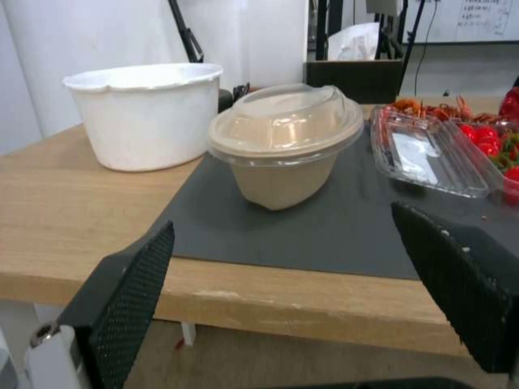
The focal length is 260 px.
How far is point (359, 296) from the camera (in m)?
0.185
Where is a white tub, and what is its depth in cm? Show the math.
Location: (146, 115)
Edges: (83, 123), (216, 112)
Size in the image = √((216 - 83)² + (123 - 112)²) = 133 px
True size ≈ 18.2 cm
Depth = focal length × true size / size in the image = 260 × 18.2 / 133 = 35.6 cm
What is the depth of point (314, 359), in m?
0.997
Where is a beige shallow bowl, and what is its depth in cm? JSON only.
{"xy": [281, 136], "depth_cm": 23.0}
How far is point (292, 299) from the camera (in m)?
0.187
